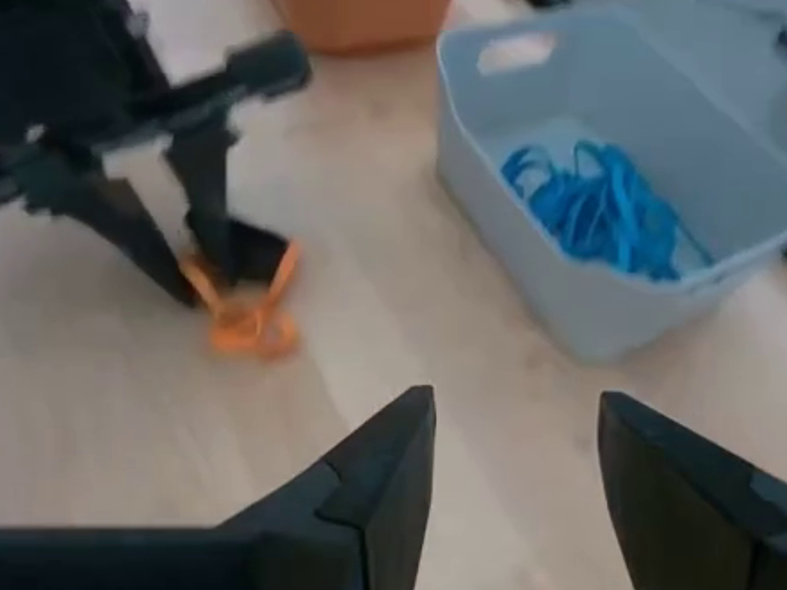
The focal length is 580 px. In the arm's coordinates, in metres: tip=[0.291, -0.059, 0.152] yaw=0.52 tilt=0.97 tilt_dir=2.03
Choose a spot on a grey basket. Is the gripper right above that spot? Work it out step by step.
Grey basket: at (604, 91)
Spot straight below the gripper: (457, 577)
Error right in the image ≈ 0.092 m
Error up in the image ≈ 0.298 m
Image right, in the arm's axes = (cos(yaw), sin(yaw)) = (cos(0.52), sin(0.52)) = (0.868, 0.497)
Image up, in the arm's axes = (-sin(yaw), cos(yaw)) = (-0.497, 0.868)
Move = error right × image right + error up × image up = 0.092 × (0.868, 0.497) + 0.298 × (-0.497, 0.868) = (-0.068, 0.304) m
New position = tip + move = (0.291, -0.059) + (-0.068, 0.304) = (0.223, 0.245) m
Length of the move = √((-0.068)² + 0.304²) = 0.312 m
Lined up (within 0.02 m)? 0.312 ≥ 0.02, so no
